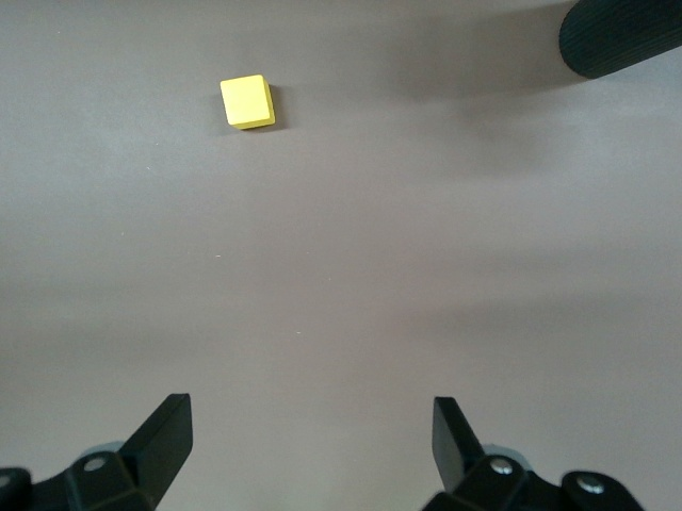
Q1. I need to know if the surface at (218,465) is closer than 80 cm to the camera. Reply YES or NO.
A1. YES

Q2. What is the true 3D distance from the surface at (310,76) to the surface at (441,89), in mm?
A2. 165 mm

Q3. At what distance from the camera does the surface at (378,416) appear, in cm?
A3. 60.4 cm

